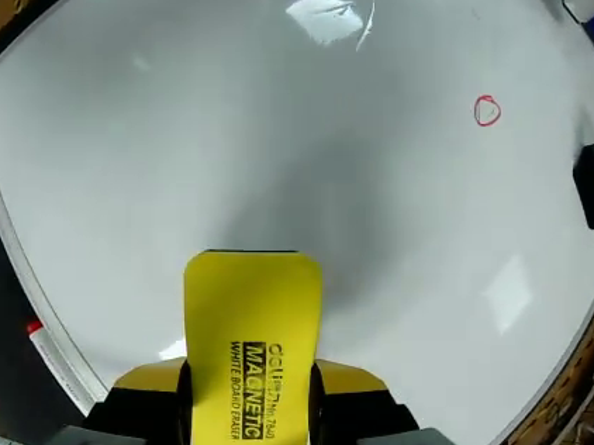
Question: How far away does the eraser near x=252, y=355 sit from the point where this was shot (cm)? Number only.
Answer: 9.1

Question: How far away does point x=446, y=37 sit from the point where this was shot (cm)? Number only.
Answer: 18.9

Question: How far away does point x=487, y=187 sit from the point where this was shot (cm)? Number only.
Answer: 18.2

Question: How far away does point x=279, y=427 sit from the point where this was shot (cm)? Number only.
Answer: 8.8

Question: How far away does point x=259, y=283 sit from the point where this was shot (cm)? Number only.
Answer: 9.5

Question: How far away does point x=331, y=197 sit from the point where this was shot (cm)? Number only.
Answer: 16.7

